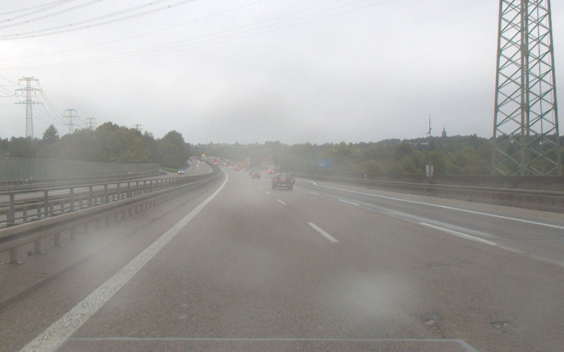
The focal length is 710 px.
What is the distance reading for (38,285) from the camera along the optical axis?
30.0 feet

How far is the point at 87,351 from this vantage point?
6.08 meters

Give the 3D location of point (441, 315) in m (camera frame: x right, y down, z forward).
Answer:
(1.76, 1.46, 7.95)

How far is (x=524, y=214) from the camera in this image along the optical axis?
2724 centimetres

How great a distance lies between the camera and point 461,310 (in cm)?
823

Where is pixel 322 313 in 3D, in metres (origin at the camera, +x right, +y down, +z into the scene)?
(0.45, 1.45, 7.92)

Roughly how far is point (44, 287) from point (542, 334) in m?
6.10

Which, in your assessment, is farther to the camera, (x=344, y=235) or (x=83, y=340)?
(x=344, y=235)

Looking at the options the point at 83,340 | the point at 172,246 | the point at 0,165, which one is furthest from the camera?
the point at 0,165

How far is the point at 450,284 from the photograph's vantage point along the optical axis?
33.2ft

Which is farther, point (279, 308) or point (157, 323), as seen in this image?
point (279, 308)

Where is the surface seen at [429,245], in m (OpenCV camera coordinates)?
(3.12, 1.40, 15.28)

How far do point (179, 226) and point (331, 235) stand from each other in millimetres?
4742

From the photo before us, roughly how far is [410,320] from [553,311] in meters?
1.85

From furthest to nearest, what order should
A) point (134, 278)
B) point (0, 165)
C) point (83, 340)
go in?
point (0, 165) → point (134, 278) → point (83, 340)

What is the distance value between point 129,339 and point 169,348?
51cm

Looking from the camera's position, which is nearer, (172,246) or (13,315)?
(13,315)

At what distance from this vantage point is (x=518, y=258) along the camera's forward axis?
13.4 metres

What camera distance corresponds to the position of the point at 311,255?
1328cm

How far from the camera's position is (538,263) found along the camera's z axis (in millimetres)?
12629

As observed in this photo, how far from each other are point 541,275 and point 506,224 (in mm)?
11262

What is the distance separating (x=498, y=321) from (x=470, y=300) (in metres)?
1.18

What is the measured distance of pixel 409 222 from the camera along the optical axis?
22.6 m
